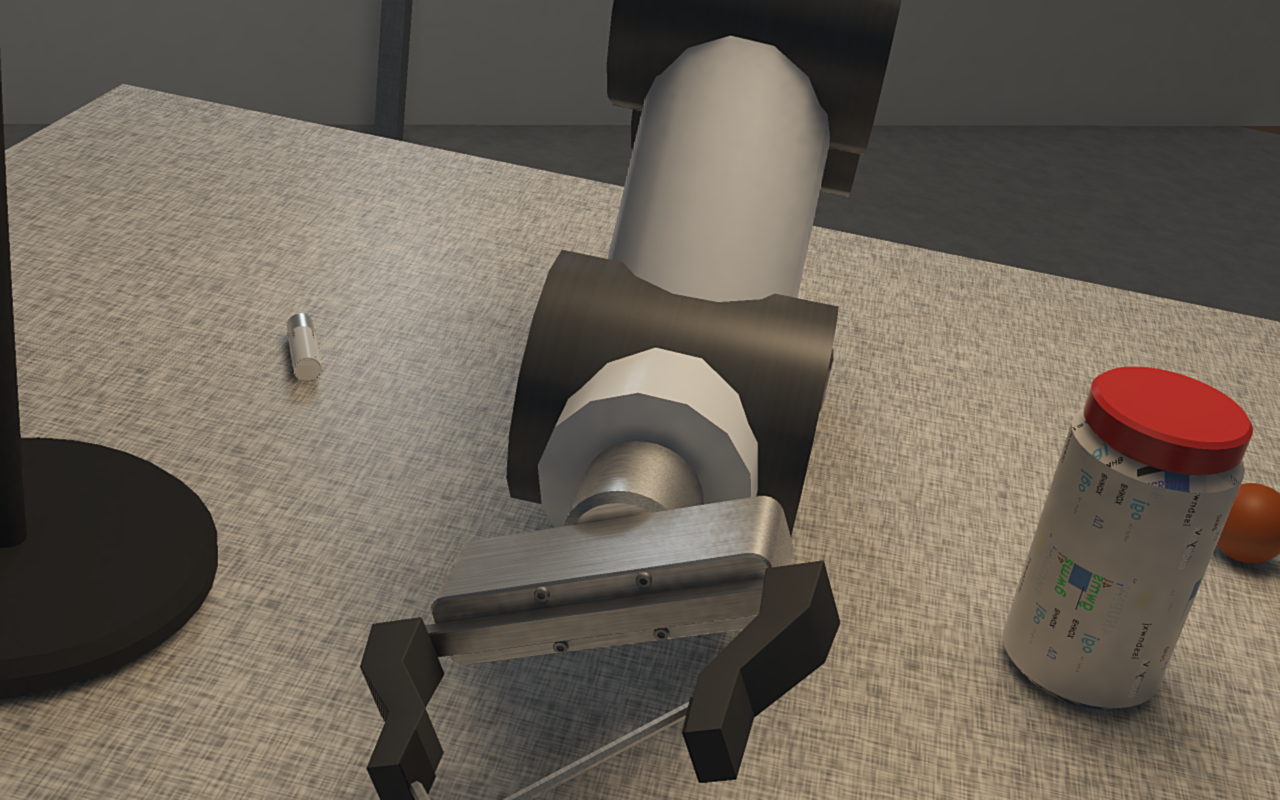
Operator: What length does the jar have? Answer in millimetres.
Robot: 144 mm
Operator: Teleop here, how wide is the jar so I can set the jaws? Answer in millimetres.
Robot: 66 mm
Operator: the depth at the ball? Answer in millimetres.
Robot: 730 mm
